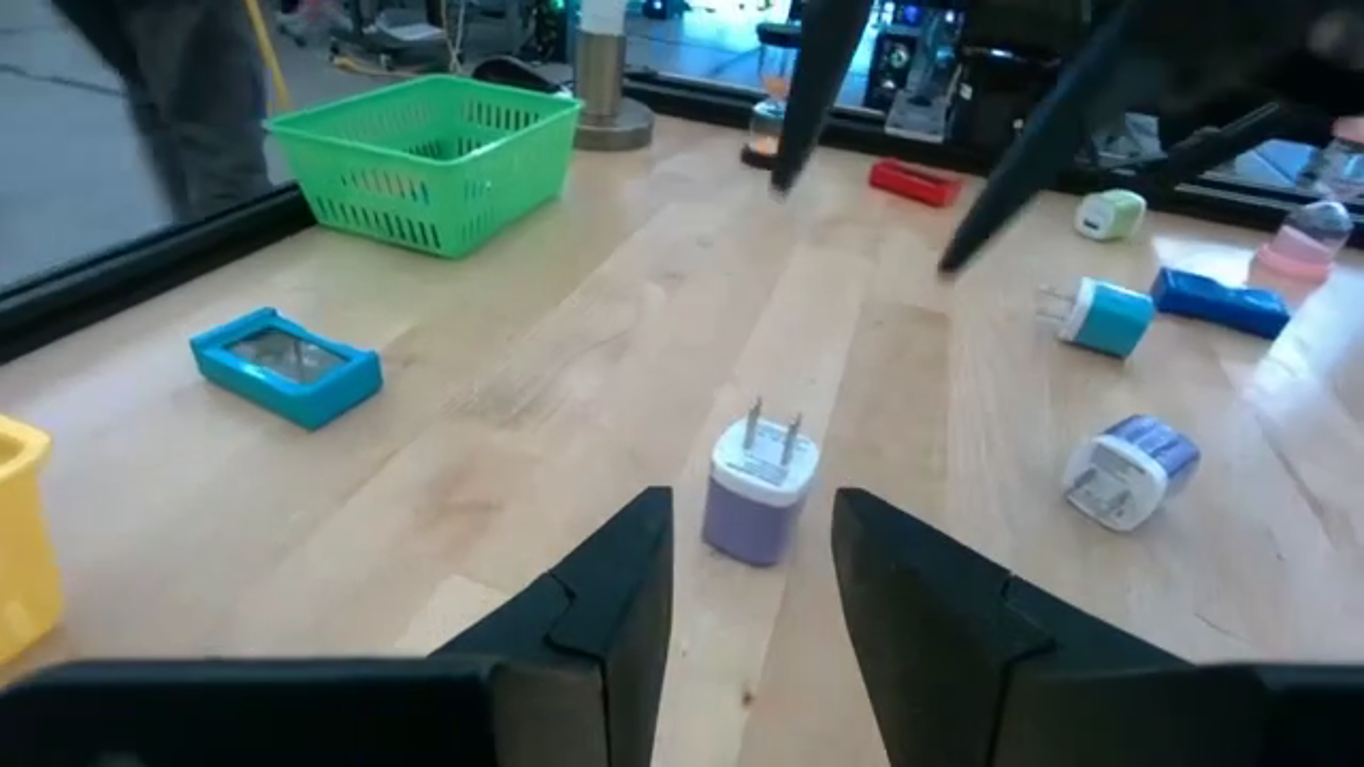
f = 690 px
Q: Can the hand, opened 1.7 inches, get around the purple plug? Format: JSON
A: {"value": true}
